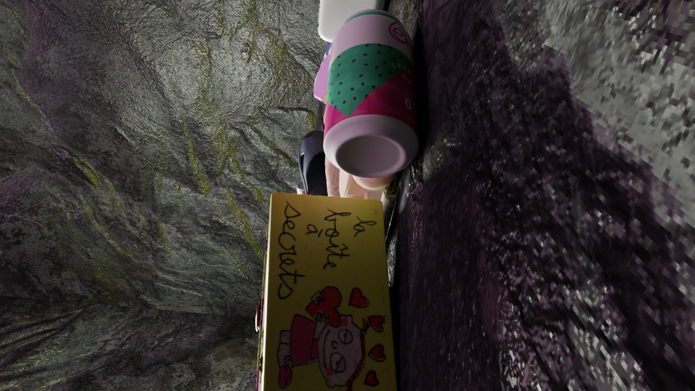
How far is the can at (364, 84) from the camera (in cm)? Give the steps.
Edges: (371, 10), (371, 177)
True span ≈ 16.7 cm
Span in pixels = 177 − 10 = 167 px
Focal length ≈ 500 px
Depth = focal length × true span / span in pixels = 500 × 16.7 / 167 = 50.0 cm
